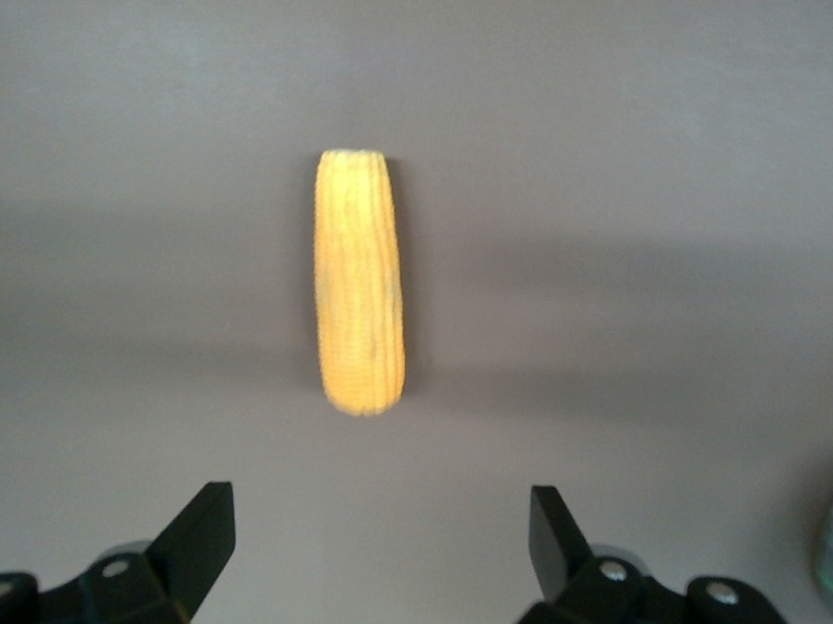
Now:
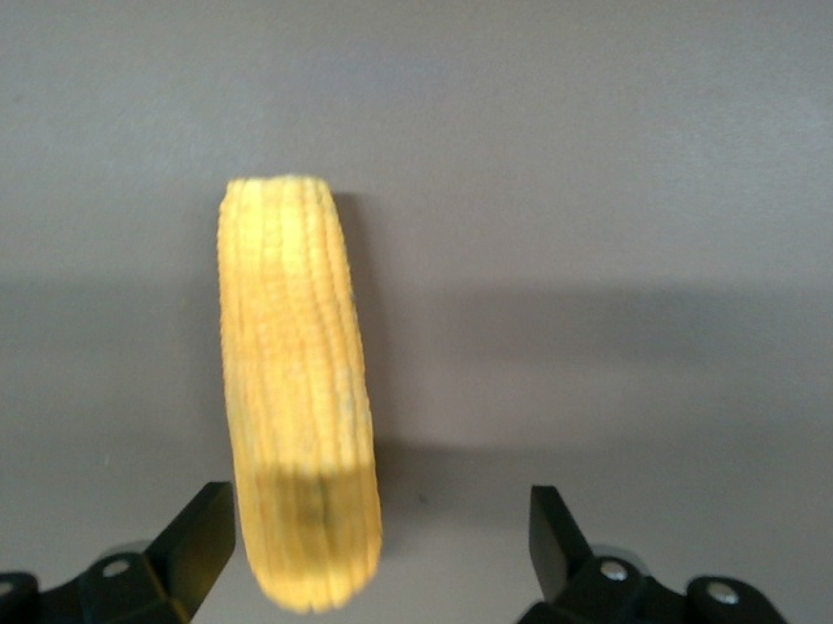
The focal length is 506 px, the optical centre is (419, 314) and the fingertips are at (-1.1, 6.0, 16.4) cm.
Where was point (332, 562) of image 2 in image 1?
[377, 383]
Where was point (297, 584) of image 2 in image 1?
[356, 395]
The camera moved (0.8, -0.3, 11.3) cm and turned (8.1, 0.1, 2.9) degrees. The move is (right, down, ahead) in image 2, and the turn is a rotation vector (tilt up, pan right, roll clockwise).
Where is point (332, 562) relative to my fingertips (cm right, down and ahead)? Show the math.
Match in image 1: (377, 383)
Lens distortion: small
Without the rotation = (377, 383) rotated by (-8.1, -0.1, -2.9) degrees = (380, 460)
Disparity in y = 460 - 562 = -102 px
Pixels from centre = 460 - 314 = 146 px
Depth = (focal length * move down - pixels from centre * move ahead) / disparity = (506 * (-0.3) - 146 * 11.3) / (-102) = (-151.8 - 1649.8) / (-102) = -1801.6 / (-102) = 17.7 cm
Right of the camera = (x - centre x) * depth / focal length = (332 - 419) * 17.7 / 506 = -3.0 cm
Down from the camera = (y - centre y) * depth / focal length = (562 - 314) * 17.7 / 506 = 8.7 cm
Offset = (right, down, depth) - fingertips = (-3.0, 8.7, 17.7) - (-1.1, 6.0, 16.4) = (-1.9, 2.7, 1.3) cm
Between the fingers? no
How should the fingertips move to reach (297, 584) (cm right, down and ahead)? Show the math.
Match in image 1: (356, 395)
Lens distortion: small
Without the rotation = (356, 395) rotated by (-8.1, -0.1, -2.9) degrees = (359, 474)
Disparity in y = 474 - 584 = -110 px
Pixels from centre = 474 - 314 = 160 px
Depth = (focal length * move down - pixels from centre * move ahead) / disparity = (506 * (-0.3) - 160 * 11.3) / (-110) = (-151.8 - 1808) / (-110) = -1959.8 / (-110) = 17.8 cm
Right of the camera = (x - centre x) * depth / focal length = (297 - 419) * 17.8 / 506 = -4.3 cm
Down from the camera = (y - centre y) * depth / focal length = (584 - 314) * 17.8 / 506 = 9.5 cm
Offset = (right, down, depth) - fingertips = (-4.3, 9.5, 17.8) - (-1.1, 6.0, 16.4) = (-3.2, 3.5, 1.4) cm
Between the fingers? no
